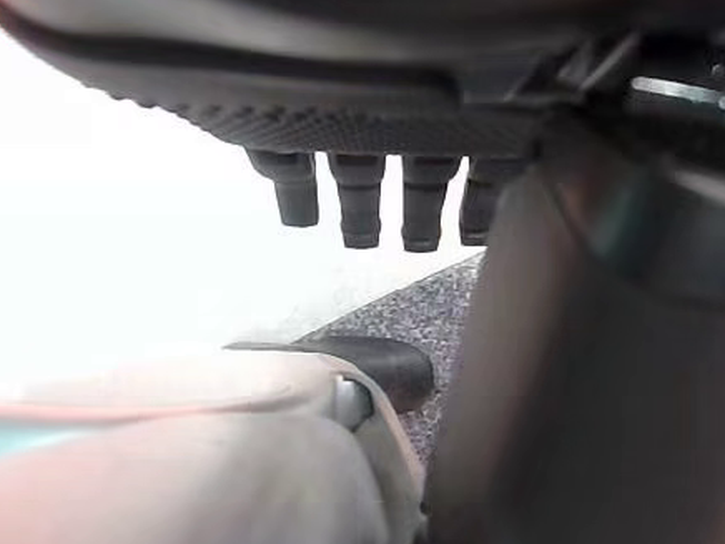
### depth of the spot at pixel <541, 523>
2.5 inches.

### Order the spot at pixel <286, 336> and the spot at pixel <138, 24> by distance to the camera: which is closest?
The spot at pixel <138, 24>.

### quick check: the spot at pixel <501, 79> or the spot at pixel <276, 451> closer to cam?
The spot at pixel <501, 79>.

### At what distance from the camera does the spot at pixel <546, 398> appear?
2.4 inches.

